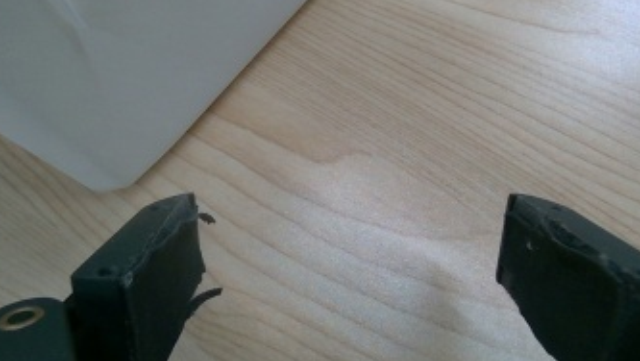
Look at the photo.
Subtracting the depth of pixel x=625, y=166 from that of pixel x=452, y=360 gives -2.1 centimeters.
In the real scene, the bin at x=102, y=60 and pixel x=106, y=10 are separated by 1.3 centimeters, point to point.
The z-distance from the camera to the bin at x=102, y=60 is 10.5 centimeters.
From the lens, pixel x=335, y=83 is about 16.3 centimeters away.
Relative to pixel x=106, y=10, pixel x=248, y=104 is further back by 6.3 centimeters.
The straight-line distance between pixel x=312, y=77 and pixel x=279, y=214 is 5.7 centimeters.
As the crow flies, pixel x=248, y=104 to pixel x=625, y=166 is 13.6 centimeters.
